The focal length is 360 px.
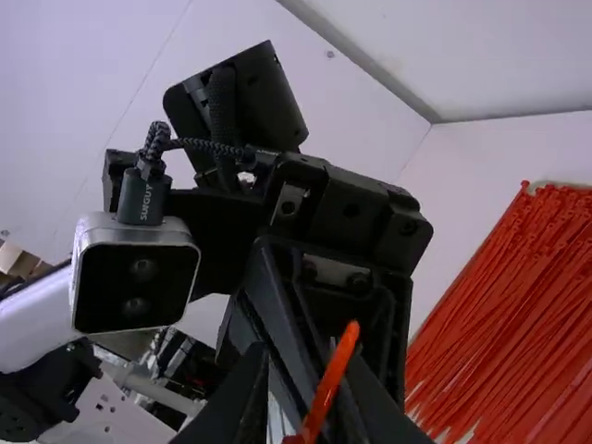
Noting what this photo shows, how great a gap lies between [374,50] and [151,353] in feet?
5.879

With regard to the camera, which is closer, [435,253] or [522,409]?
[522,409]

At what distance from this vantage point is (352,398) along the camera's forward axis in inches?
2.58

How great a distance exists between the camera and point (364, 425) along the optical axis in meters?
0.058

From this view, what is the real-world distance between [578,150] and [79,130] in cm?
89.3

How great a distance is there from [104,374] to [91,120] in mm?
590

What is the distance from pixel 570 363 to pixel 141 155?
400mm

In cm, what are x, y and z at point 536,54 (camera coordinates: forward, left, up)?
(49.7, -33.2, 23.9)

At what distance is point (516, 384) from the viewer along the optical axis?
1.201ft

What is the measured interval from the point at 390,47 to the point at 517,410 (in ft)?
2.178

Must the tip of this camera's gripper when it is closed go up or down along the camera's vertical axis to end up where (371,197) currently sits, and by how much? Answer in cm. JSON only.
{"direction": "up", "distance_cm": 4.6}

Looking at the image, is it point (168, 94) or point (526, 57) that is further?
point (526, 57)

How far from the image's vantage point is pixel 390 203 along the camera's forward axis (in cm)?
14.9

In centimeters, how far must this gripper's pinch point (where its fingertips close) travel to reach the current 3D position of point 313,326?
2.2

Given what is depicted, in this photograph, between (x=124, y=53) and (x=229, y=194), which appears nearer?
(x=229, y=194)

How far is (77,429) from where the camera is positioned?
348 millimetres

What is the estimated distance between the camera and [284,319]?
11.6 centimetres

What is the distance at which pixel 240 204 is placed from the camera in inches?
6.23

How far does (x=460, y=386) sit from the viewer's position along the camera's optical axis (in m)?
0.421

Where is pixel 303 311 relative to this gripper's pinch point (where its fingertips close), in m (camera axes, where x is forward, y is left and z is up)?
(0.024, -0.001, 0.007)

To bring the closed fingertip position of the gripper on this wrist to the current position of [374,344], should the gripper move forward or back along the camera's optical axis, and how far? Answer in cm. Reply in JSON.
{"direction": "forward", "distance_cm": 3.4}

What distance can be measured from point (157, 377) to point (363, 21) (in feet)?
5.777

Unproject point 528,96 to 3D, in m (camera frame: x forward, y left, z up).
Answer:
(0.590, -0.380, 0.213)

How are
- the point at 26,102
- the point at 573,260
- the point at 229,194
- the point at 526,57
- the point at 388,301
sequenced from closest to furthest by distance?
the point at 388,301, the point at 229,194, the point at 573,260, the point at 526,57, the point at 26,102

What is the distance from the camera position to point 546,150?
1.700 feet

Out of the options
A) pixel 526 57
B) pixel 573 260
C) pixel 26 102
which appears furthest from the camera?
pixel 26 102

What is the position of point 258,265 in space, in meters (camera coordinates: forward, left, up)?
(0.135, 0.014, -0.015)
